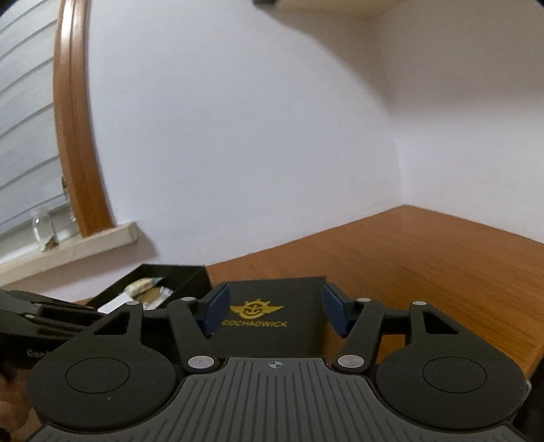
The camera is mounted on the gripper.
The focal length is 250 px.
What depth does the camera see the desk @ x=424, y=258 at in centimetres?
=> 31.4 centimetres.
For the lid @ x=268, y=326 and the spot at x=266, y=180, which is farther from the camera?
=> The spot at x=266, y=180.
How distant is the lid @ x=268, y=326 from the desk @ x=424, y=258 in centimetres?
=> 24.2 centimetres.
Please report the distance between the lens and the spot at x=386, y=317. (in centimetres)
=> 8.3 centimetres.
how far behind the spot at x=235, y=292, depth-wise, is the spot at x=359, y=115 in centimetres?
=> 18.5 centimetres.
